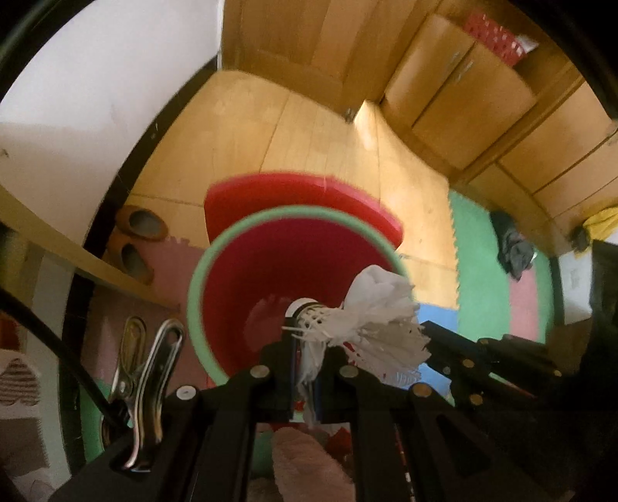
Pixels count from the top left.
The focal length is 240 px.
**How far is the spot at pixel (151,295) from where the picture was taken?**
0.477 metres

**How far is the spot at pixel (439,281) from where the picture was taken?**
0.872 metres

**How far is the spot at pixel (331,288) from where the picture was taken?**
0.405 metres

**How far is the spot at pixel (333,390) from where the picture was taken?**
0.072 metres

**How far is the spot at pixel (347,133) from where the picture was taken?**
1.000 metres

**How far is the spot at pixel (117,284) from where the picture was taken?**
0.304 metres

